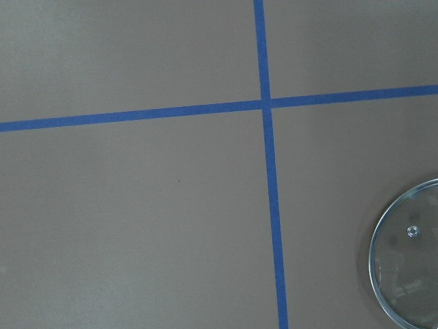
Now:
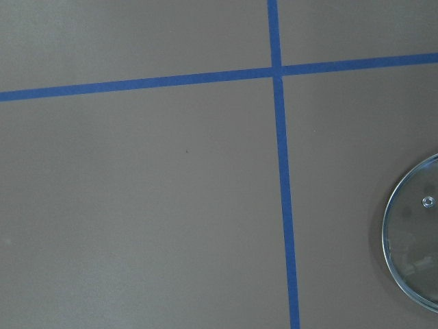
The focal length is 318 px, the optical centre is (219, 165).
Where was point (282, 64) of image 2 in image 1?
[271, 97]
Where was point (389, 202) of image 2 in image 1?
[376, 228]
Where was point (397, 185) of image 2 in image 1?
[382, 214]
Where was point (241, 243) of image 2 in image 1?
[233, 270]
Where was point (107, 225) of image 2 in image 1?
[100, 253]
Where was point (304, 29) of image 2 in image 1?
[292, 63]
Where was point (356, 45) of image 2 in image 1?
[342, 79]
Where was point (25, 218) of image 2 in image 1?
[20, 247]
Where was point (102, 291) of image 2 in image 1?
[96, 318]
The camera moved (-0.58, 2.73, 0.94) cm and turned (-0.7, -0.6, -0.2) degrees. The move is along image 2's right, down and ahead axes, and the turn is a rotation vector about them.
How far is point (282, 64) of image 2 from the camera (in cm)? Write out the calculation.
In image 1: (271, 97)
Lens distortion: small
Corrected for the turn = (271, 97) rotated by (0.7, 0.6, 0.2) degrees = (275, 93)
Parallax in y = 93 - 64 = 29 px
Pixels from centre = 93 - 165 = -72 px
Depth = (focal length * move down - pixels from centre * move ahead) / parallax = (318 * 2.73 - (-72) * 0.94) / 29 = (868.14 - (-67.68)) / 29 = 935.82 / 29 = 32.3 cm
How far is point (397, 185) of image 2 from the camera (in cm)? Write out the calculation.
In image 1: (382, 214)
Lens distortion: small
Corrected for the turn = (382, 214) rotated by (0.7, 0.6, 0.2) degrees = (386, 211)
Parallax in y = 211 - 185 = 26 px
Pixels from centre = 211 - 165 = 46 px
Depth = (focal length * move down - pixels from centre * move ahead) / parallax = (318 * 2.73 - 46 * 0.94) / 26 = (868.14 - 43.24) / 26 = 824.9 / 26 = 31.7 cm
